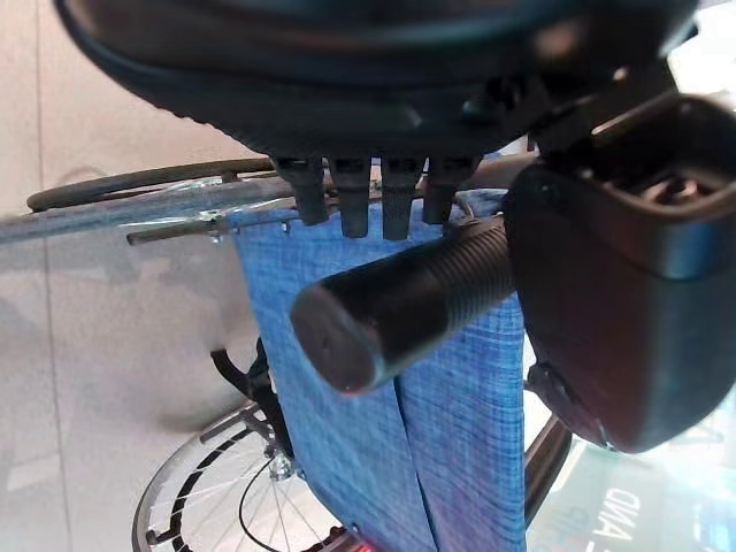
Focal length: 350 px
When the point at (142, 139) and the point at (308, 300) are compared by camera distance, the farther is the point at (142, 139).
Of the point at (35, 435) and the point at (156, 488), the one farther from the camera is the point at (156, 488).
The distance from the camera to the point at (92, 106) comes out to sixty centimetres.
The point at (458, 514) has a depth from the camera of twenty-five centimetres.
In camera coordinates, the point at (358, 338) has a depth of seven centimetres.
